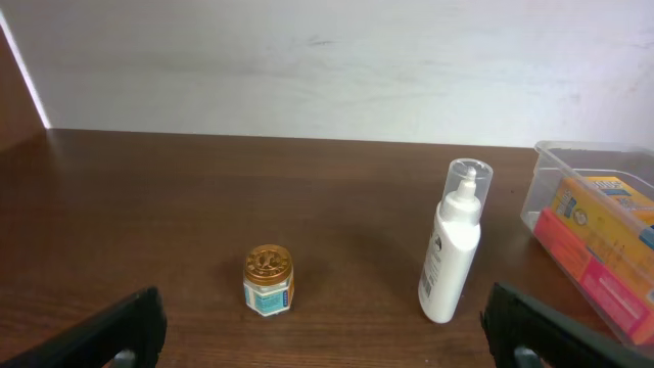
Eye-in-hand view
> What is the distance that the fingertips are from the jar? In millimetres, please.
My estimate: 183 mm.
> What left-right shift would put the TCP in line with the white bottle? In millimetres, please.
Looks like 92 mm to the right.
> Tell me whether the jaws would still fall short of the white bottle once pushed 50 mm along their axis.
yep
